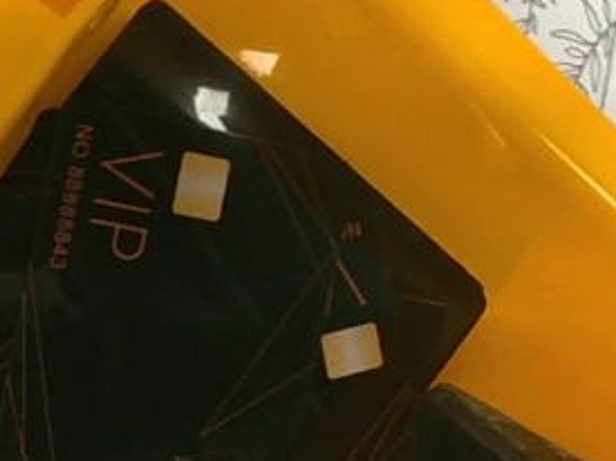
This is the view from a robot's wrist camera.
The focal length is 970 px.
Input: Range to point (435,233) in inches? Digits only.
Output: 7.2
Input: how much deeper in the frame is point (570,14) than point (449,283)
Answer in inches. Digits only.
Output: 1.4
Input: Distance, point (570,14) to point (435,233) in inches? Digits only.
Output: 2.7
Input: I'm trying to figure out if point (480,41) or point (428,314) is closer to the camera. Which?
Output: point (480,41)
